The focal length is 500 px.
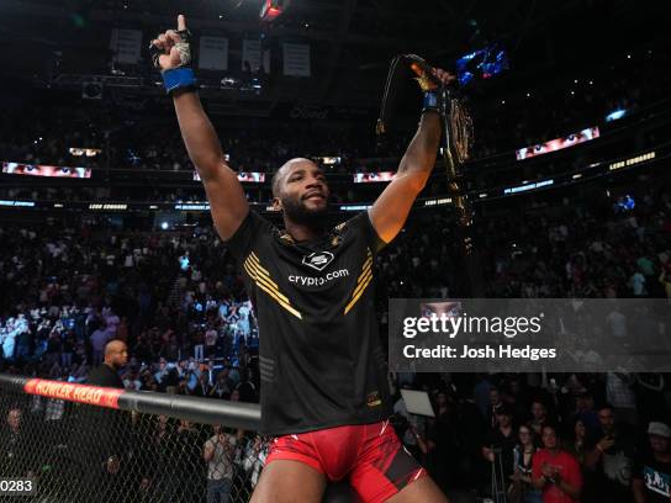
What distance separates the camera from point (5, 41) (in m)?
23.4

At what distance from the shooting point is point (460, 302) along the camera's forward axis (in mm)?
10937

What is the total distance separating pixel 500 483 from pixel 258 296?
5189mm

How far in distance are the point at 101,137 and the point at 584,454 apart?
2931 centimetres

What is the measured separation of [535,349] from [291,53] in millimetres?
17080

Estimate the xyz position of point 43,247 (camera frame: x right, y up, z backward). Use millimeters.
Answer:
(-13516, 200, -22825)

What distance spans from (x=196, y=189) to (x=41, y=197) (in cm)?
811

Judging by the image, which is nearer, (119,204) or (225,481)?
(225,481)

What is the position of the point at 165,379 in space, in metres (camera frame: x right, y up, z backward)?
(-3.75, -2.82, -10.96)

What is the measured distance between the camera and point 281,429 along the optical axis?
1570mm

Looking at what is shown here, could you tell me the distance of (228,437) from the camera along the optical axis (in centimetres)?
341

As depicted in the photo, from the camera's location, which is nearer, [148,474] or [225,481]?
[225,481]

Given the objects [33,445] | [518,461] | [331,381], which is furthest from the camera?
[518,461]

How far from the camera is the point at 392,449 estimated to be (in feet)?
5.33

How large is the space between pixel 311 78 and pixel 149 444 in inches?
987

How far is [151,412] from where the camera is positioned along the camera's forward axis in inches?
78.3

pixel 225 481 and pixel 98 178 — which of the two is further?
pixel 98 178

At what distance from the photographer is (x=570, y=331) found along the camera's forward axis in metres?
10.4

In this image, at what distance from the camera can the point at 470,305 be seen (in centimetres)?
1132

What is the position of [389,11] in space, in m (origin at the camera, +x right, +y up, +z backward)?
(2.26, 10.16, -21.30)

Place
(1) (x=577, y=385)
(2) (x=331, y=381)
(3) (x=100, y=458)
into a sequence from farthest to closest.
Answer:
(1) (x=577, y=385)
(3) (x=100, y=458)
(2) (x=331, y=381)

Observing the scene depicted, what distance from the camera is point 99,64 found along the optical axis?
2449 cm

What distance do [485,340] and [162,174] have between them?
22510mm
